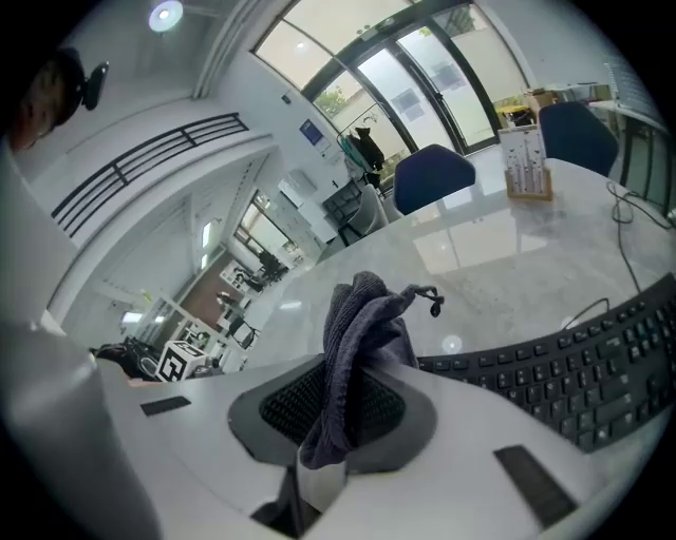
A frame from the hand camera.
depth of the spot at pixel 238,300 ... 4.75 meters
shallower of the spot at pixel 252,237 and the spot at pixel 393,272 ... The spot at pixel 393,272
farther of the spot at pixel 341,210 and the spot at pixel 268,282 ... The spot at pixel 268,282
